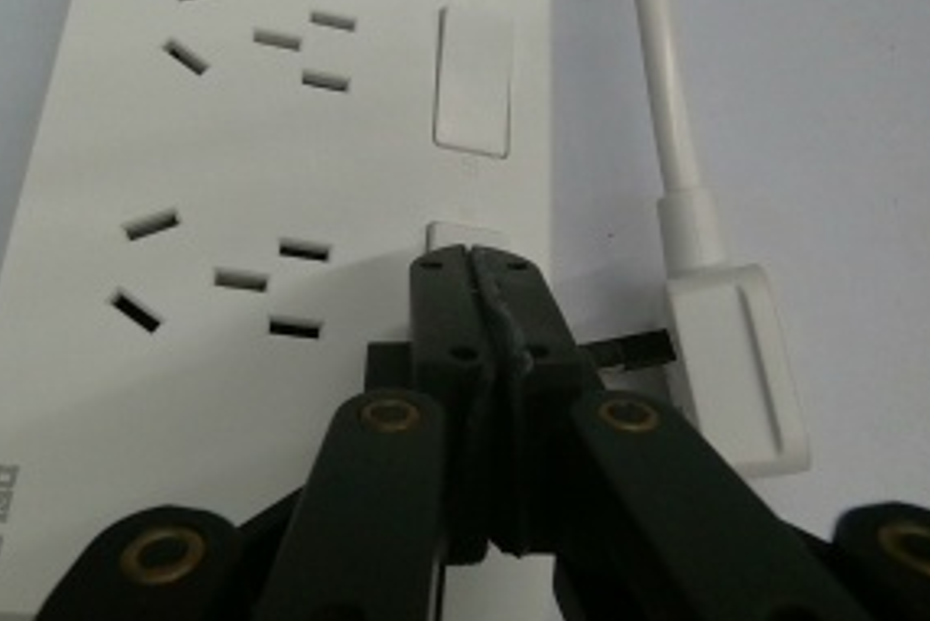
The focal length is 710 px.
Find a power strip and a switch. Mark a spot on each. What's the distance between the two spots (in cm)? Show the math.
Power strip: at (297, 115), depth ≈ 11.9 cm
Switch: at (473, 34), depth ≈ 13.1 cm
Offset in the image plane ≈ 3.6 cm
Depth offset = 13.1 − 11.9 = 1.2 cm
Total distance = √(offset in the image plane² + depth offset²) = √(3.6² + 1.2²) = 3.8 cm
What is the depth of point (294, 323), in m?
0.11
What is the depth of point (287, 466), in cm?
10.3
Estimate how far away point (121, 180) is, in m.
0.11
